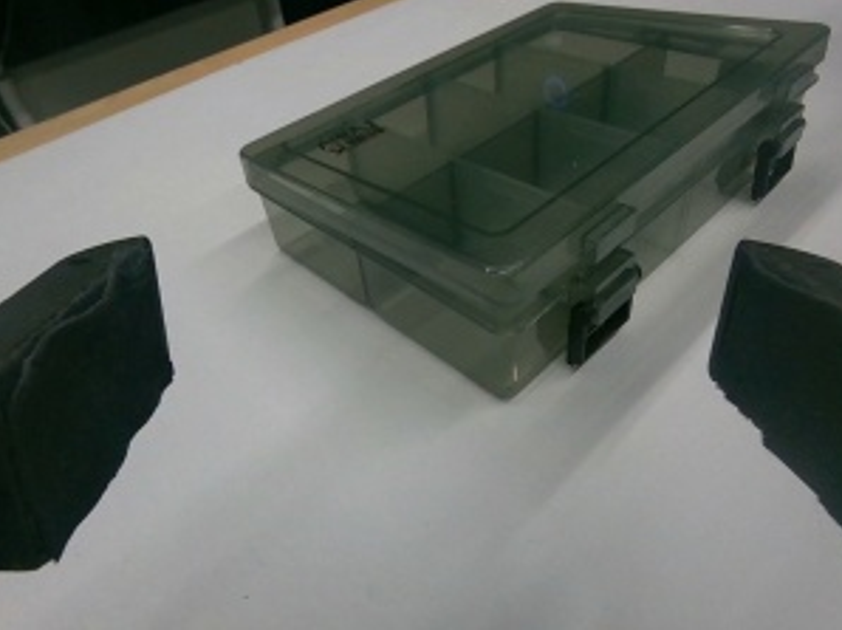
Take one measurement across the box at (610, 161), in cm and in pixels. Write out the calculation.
Real size ≈ 20.0 cm
Endpoints: (342, 287), (815, 66)
Size in pixels = √((815 - 342)² + (287 - 66)²) = 522 px
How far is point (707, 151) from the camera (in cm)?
20.3
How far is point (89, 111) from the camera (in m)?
0.465
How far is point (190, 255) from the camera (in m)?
0.267
